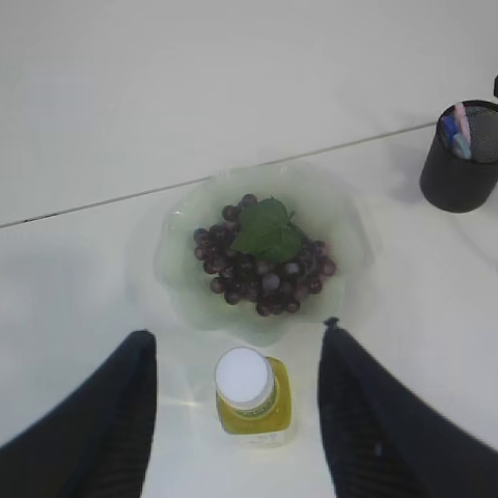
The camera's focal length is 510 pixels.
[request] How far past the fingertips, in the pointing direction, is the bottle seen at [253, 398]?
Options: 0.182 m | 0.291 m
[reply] 0.182 m
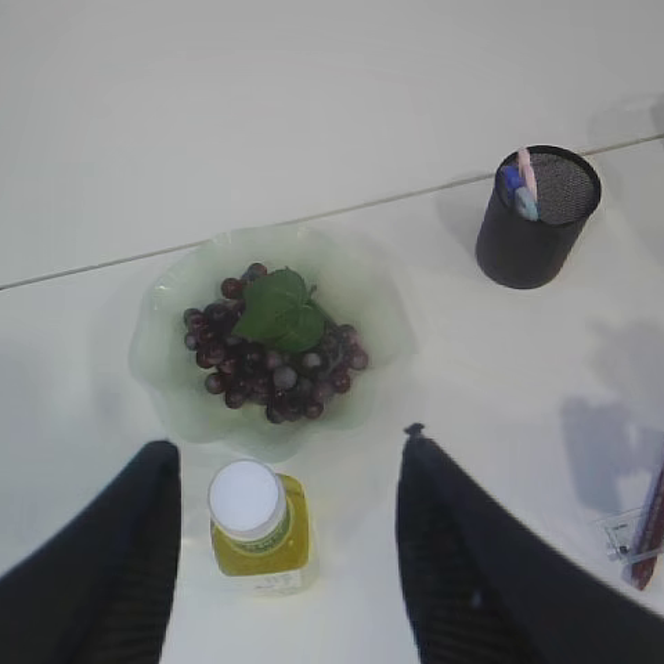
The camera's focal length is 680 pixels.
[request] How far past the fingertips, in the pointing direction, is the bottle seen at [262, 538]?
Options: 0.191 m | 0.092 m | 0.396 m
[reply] 0.191 m
